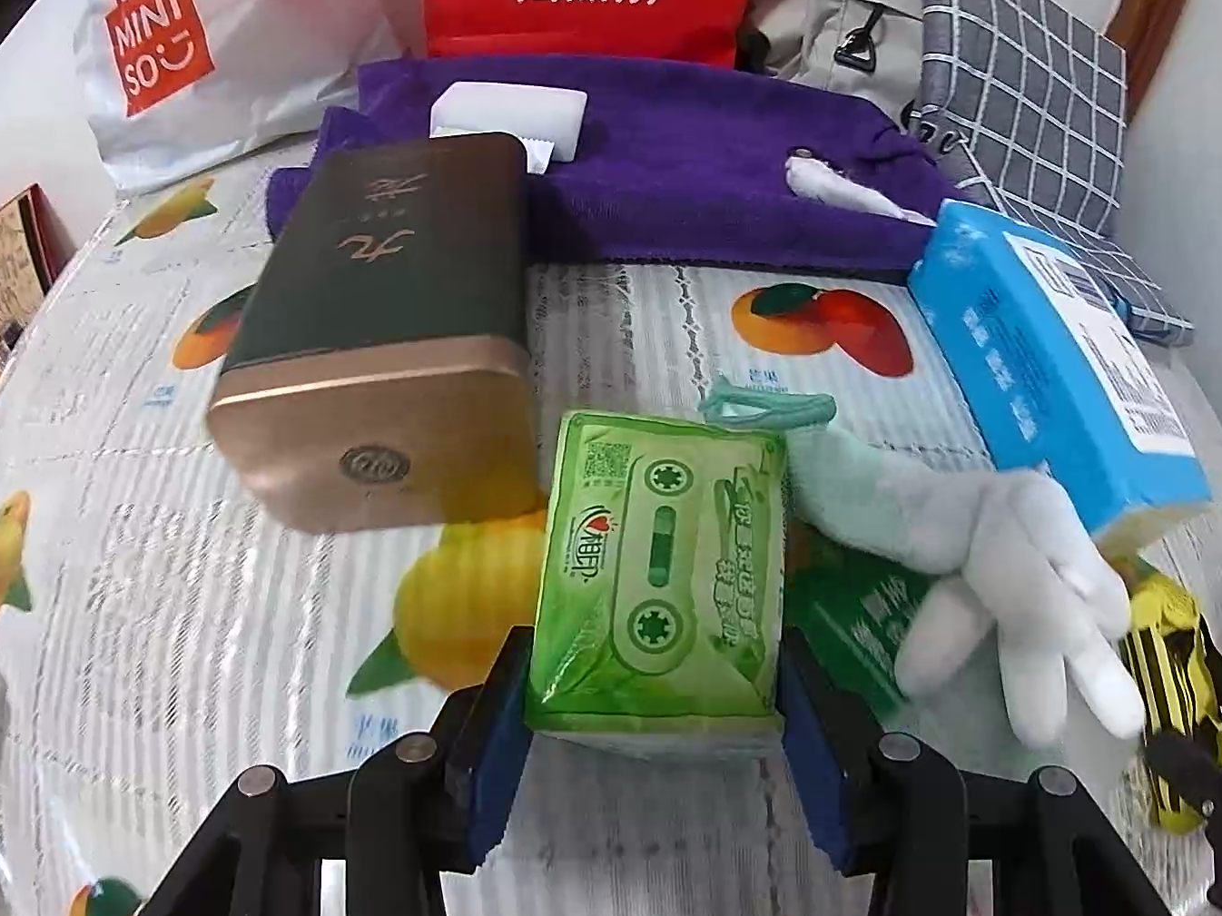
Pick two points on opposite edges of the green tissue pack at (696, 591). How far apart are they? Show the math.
True size ≈ 4.7 cm
Endpoints: (542, 575), (781, 601)
Apparent size = sqrt((781 - 542)^2 + (601 - 575)^2) = 240 px
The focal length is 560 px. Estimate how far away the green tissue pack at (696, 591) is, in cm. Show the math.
Depth = focal length * true size / apparent size = 560 * 4.7 / 240 = 11.0 cm
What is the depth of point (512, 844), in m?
0.112
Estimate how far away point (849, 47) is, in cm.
29.7
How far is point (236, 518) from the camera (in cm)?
14.0
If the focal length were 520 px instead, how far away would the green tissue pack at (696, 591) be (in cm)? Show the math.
Depth = focal length * true size / apparent size = 520 * 4.7 / 240 = 10.2 cm
